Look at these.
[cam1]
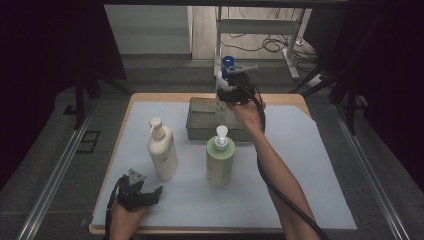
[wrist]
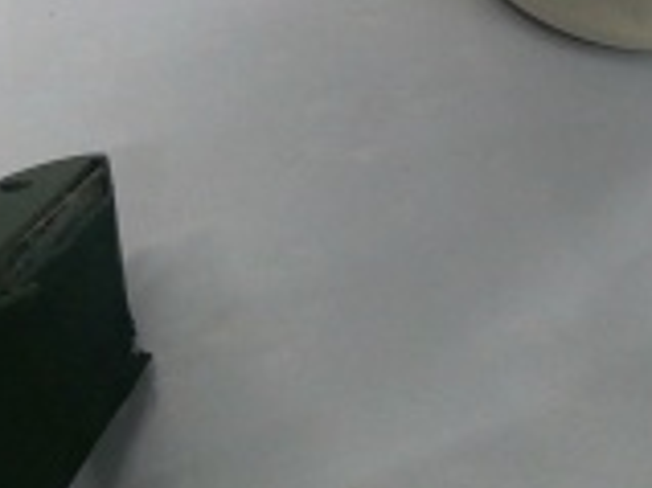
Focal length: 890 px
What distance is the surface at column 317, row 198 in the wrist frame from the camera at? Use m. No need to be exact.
Its depth is about 0.11 meters.
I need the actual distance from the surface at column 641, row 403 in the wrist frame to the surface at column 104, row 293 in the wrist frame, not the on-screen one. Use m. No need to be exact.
Looks like 0.06 meters.
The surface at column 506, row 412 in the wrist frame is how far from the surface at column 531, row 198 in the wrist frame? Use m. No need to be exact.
Straight line: 0.03 meters.
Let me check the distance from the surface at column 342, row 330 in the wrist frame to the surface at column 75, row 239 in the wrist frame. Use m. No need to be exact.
Roughly 0.03 meters.
